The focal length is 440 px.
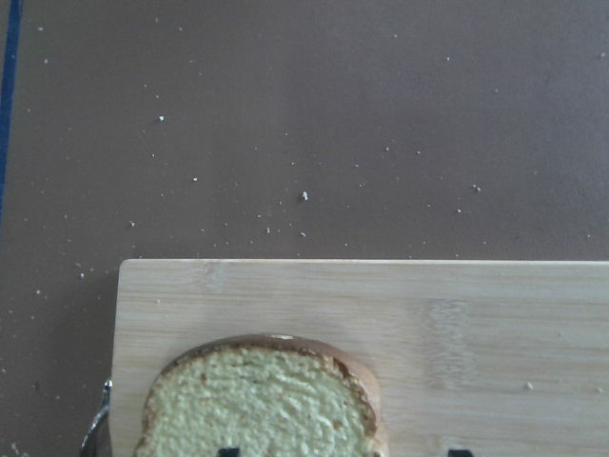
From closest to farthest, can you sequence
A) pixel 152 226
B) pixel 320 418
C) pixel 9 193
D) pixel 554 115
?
pixel 320 418 < pixel 554 115 < pixel 152 226 < pixel 9 193

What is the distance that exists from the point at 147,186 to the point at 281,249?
0.287ft

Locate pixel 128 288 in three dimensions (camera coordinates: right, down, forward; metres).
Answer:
(-0.090, 0.031, 0.225)

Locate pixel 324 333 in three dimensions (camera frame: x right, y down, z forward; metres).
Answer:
(0.009, 0.049, 0.203)

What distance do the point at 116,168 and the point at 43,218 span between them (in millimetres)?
54

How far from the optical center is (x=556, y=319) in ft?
0.611

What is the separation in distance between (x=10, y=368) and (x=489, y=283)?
0.263 m

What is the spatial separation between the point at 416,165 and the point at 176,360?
0.483 ft

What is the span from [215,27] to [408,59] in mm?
113

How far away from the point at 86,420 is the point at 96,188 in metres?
0.129

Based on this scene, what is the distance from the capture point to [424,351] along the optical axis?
0.637ft

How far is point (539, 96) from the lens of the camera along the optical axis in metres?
0.214

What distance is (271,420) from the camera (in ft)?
0.599

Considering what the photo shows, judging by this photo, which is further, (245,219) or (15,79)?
(15,79)

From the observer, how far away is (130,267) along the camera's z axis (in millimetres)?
227

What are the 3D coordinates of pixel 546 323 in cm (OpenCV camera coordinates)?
(10.2, 4.1, 18.7)

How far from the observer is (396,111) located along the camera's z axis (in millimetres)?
228

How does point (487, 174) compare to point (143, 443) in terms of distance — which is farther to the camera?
point (487, 174)

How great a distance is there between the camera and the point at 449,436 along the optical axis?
188mm

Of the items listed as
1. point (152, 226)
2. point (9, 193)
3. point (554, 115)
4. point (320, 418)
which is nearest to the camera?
point (320, 418)

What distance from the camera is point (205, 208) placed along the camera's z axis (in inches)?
9.50

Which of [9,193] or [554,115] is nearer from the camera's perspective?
[554,115]

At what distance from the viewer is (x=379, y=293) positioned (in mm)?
201
